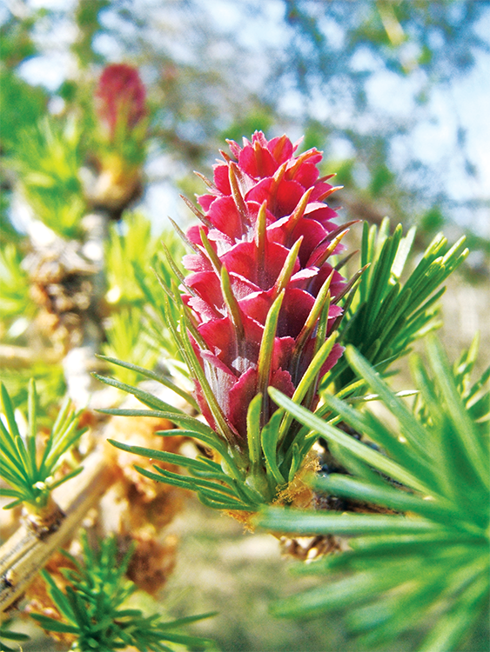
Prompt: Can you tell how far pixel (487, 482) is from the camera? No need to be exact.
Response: around 3 centimeters

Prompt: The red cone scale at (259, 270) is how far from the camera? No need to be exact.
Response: around 5 centimeters

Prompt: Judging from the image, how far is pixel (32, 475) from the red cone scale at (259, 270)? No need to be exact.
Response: around 3 centimeters

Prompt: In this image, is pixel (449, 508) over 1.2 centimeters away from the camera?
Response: yes

